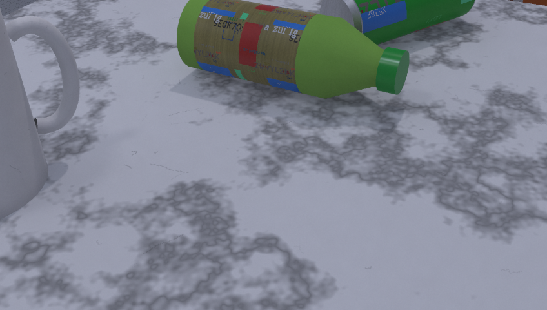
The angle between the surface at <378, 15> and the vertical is 21°.
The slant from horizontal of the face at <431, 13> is 84°.
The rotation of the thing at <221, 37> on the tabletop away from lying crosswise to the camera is 28°.
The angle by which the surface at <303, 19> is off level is 10°.
